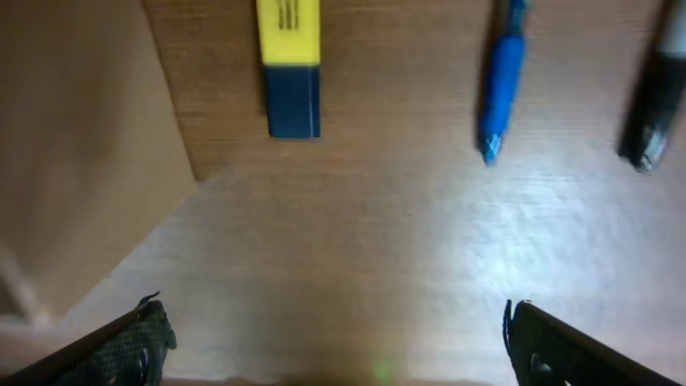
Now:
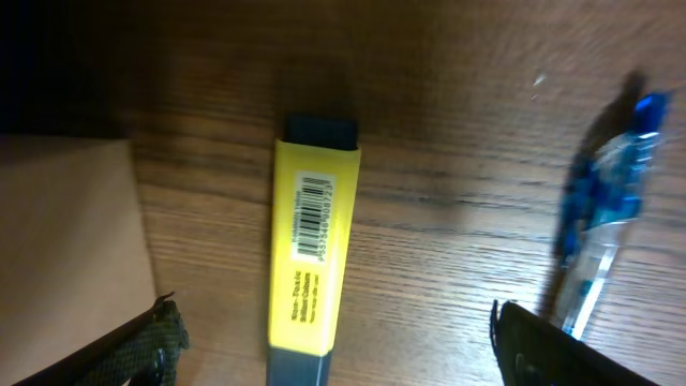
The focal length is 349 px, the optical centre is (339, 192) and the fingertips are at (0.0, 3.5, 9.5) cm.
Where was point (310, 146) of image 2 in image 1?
out of view
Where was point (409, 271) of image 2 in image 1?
out of view
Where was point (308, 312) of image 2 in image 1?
[292, 17]
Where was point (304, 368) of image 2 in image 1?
[297, 87]
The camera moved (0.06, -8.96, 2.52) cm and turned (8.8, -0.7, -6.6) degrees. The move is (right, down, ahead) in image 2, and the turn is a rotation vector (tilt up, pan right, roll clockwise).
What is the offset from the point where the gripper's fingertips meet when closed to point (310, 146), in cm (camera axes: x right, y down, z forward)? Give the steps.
In image 1: out of view, so can't triangulate
Estimated depth ~ 10.2 cm
Right of the camera = (x - centre x) * depth / focal length = (310 - 339) * 10.2 / 349 = -0.8 cm
Down from the camera = (y - centre y) * depth / focal length = (146 - 192) * 10.2 / 349 = -1.3 cm
From the fingertips = (right, down, depth) - fingertips = (-0.8, -1.3, 10.2) - (0.0, 3.5, 9.5) = (-0.8, -4.8, 0.7) cm
Between the fingers? no
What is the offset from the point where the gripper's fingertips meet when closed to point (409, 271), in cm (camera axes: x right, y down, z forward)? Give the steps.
In image 1: out of view, so can't triangulate
Estimated depth ~ 12.6 cm
Right of the camera = (x - centre x) * depth / focal length = (409 - 339) * 12.6 / 349 = 2.5 cm
Down from the camera = (y - centre y) * depth / focal length = (271 - 192) * 12.6 / 349 = 2.9 cm
From the fingertips = (right, down, depth) - fingertips = (2.5, 2.9, 12.6) - (0.0, 3.5, 9.5) = (2.5, -0.6, 3.1) cm
Between the fingers? no
